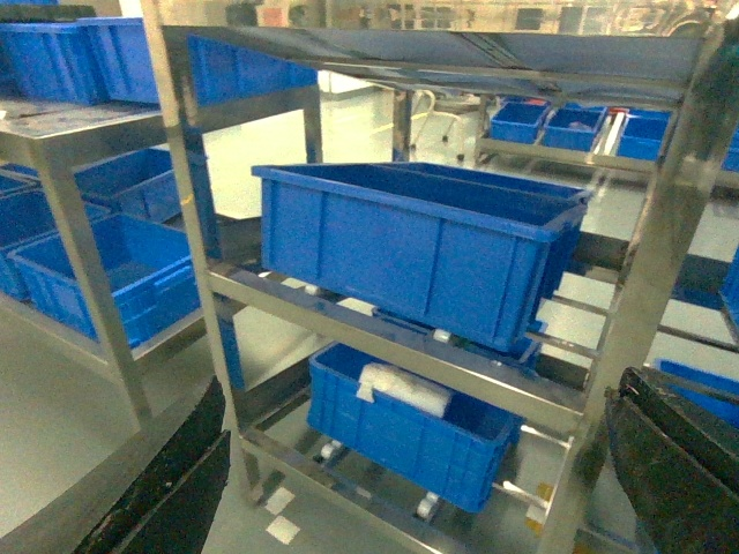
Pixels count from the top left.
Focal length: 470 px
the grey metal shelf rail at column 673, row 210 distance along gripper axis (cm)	28.8
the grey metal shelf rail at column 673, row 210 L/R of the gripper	right
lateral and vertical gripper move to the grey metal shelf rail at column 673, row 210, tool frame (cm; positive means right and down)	23.7, 7.0
